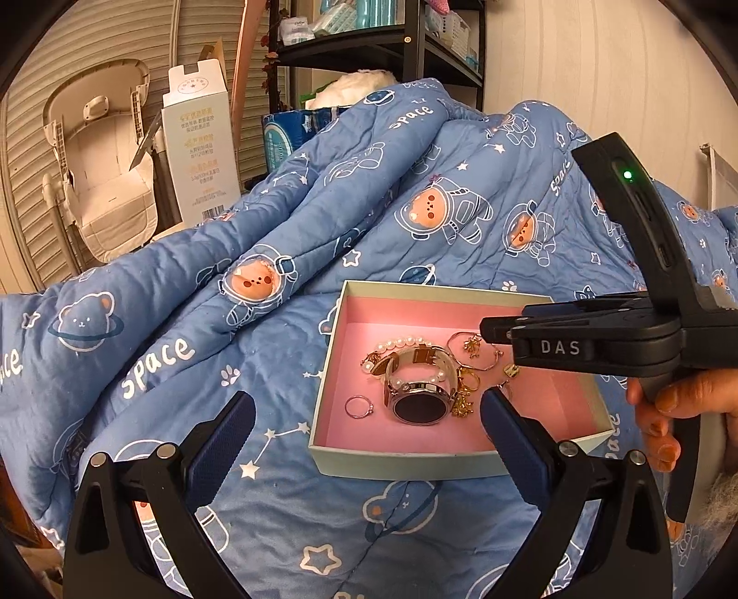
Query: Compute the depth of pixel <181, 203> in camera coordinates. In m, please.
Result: 0.375 m
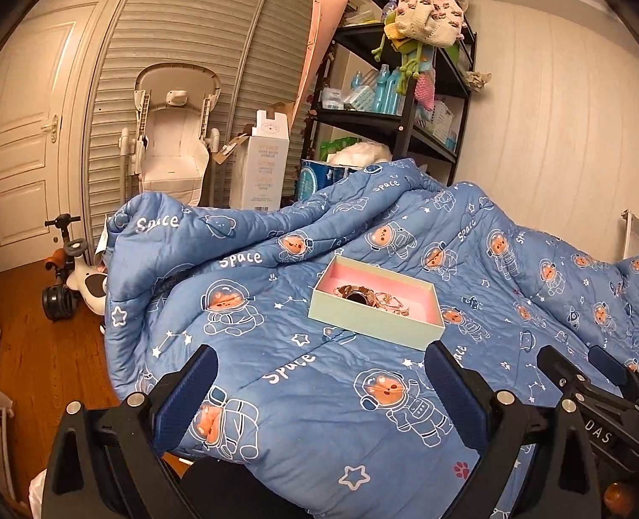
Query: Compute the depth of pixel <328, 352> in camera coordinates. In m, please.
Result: 0.314 m
